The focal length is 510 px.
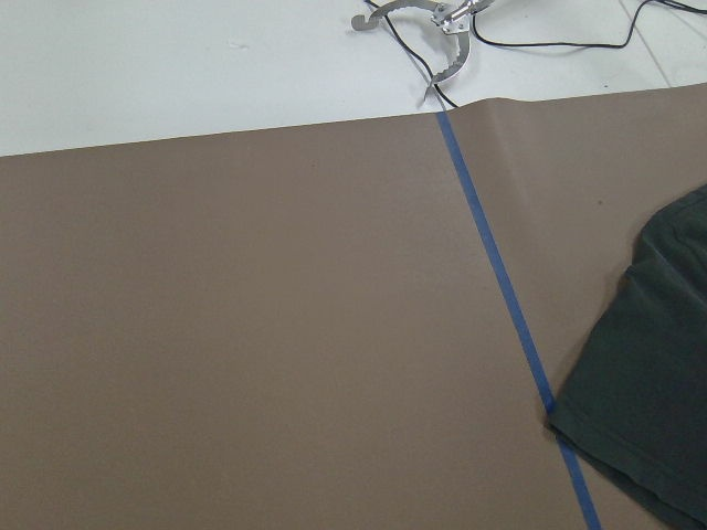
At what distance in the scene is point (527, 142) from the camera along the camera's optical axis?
47.7cm

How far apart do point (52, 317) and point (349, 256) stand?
214 mm

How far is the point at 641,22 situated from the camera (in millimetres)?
740

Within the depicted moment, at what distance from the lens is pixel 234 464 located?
333 mm

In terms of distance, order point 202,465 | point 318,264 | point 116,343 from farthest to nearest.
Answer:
point 318,264
point 116,343
point 202,465

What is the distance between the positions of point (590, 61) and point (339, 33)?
34.1 centimetres

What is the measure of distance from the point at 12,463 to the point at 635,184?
539mm

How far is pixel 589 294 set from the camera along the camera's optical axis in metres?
0.425

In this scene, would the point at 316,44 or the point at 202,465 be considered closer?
the point at 202,465

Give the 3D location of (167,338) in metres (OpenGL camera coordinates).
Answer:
(-0.130, -0.049, -0.358)

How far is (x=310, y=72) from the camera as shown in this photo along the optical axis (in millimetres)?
661

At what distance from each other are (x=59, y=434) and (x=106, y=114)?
1.304 feet

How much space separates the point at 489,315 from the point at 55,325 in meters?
0.314

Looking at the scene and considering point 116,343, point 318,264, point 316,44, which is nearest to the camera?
point 116,343

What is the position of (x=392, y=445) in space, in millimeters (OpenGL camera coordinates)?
(27, -122, -353)

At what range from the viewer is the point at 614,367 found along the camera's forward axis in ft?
1.312

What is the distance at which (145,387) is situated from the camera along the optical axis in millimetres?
343

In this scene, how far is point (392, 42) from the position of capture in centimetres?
70.4

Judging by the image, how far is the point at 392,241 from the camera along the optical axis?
416mm

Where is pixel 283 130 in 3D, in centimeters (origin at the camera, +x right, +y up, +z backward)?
(-6.1, 11.8, -44.1)

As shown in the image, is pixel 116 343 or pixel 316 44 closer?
pixel 116 343

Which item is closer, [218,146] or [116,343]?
[116,343]

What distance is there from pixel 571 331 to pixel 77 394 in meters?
0.362
